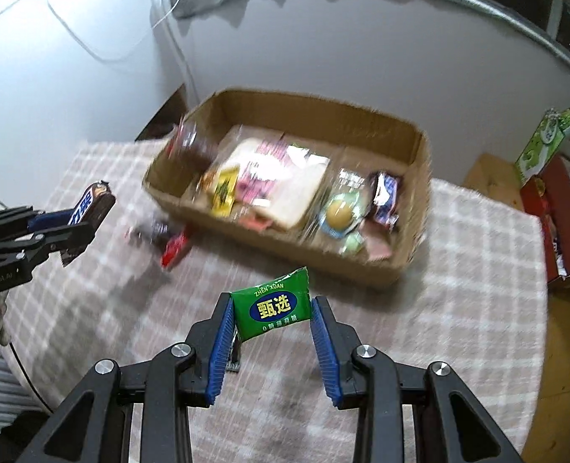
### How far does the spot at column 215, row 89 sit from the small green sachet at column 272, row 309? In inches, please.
31

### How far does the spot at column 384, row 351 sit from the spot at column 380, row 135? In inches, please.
9

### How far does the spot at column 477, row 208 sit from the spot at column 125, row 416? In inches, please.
14

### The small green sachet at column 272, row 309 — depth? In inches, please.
4

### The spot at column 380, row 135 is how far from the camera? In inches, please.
10

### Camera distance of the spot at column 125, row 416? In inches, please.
2

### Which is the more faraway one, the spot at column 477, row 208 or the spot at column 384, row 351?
spot at column 477, row 208

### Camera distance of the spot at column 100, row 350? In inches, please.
8

